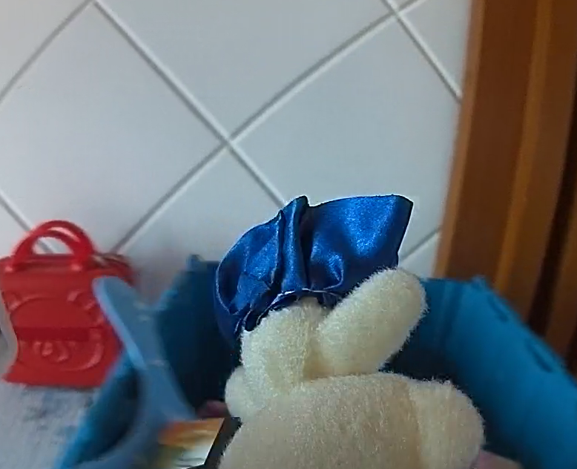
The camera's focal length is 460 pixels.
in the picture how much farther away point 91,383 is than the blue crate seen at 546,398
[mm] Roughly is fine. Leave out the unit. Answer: 381
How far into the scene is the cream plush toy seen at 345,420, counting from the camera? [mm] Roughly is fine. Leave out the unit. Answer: 78
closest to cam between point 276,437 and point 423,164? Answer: point 276,437
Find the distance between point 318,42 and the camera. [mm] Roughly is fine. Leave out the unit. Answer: 834
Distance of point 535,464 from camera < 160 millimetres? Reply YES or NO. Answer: NO
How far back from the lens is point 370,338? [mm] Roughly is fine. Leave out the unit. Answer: 93
